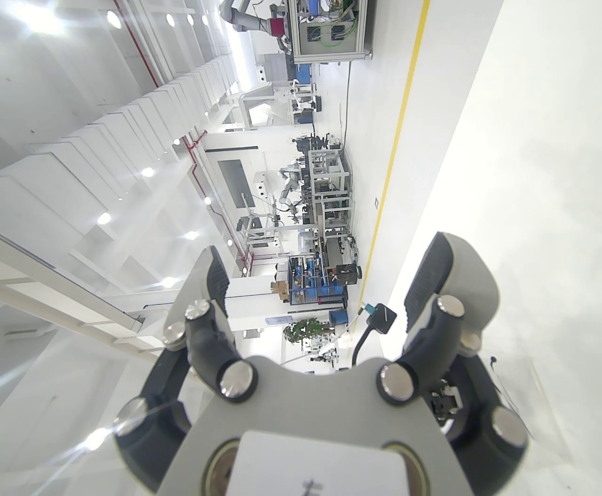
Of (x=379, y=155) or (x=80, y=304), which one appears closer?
(x=379, y=155)

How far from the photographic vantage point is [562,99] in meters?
0.180

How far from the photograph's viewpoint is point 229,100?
29.991ft

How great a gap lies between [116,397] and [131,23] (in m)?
10.305

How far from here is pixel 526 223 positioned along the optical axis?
22.3cm

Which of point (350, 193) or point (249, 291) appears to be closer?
point (350, 193)

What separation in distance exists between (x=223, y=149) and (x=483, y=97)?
1020.6cm

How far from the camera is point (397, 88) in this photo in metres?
1.947

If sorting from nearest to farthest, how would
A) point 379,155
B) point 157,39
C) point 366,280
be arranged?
point 379,155 < point 366,280 < point 157,39

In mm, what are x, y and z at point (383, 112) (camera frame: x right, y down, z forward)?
(715, -1335, 2325)

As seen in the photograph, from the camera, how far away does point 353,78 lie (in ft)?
11.197

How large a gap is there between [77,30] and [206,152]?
4426mm

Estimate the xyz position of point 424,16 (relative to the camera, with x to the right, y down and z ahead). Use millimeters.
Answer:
(740, -1515, 1467)

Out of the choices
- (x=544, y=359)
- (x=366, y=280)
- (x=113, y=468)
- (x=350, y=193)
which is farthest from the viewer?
(x=113, y=468)

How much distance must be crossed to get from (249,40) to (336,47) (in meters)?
8.072

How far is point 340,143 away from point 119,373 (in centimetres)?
867.1

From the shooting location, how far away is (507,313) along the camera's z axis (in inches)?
10.00

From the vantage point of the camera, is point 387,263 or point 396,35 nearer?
point 396,35

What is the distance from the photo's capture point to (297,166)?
4.459 metres

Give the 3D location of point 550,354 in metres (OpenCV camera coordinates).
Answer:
(0.231, 0.122, 0.208)

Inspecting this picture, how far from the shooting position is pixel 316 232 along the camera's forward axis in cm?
494.4

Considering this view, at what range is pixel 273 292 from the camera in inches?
240.38

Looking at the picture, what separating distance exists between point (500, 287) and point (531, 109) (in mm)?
198
